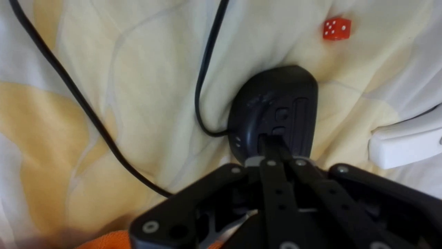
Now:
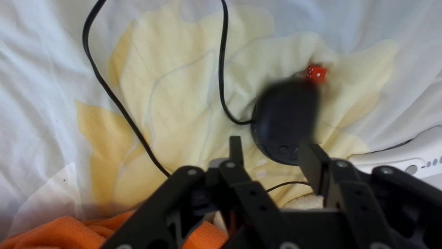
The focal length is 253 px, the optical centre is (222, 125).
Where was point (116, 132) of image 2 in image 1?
[60, 123]
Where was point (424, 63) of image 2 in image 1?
out of view
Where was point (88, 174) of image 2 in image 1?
[19, 193]
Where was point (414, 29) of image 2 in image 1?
out of view
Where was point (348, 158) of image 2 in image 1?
[371, 133]
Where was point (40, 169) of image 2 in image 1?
out of view
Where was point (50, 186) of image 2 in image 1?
out of view
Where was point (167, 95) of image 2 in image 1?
[137, 60]
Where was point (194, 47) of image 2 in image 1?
out of view
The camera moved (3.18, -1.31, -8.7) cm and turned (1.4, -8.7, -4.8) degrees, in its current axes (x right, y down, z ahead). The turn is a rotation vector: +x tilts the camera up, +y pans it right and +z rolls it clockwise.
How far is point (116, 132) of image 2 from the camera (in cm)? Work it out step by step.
In image 1: (60, 123)
Lens distortion: small
With the camera's turn undone = (60, 123) rotated by (-1.4, 8.7, 4.8) degrees = (110, 118)
Disparity in y = 118 − 132 = -14 px
Pixels from centre = 118 − 125 = -7 px
Depth = (focal length × move down − pixels from centre × move ahead) / disparity = (253 × (-1.31) − (-7) × (-8.7)) / (-14) = (-331.43 − 60.9) / (-14) = -392.33 / (-14) = 28.0 cm
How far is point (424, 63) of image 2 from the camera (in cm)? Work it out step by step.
In image 1: out of view, so can't triangulate
Depth ≈ 27.8 cm
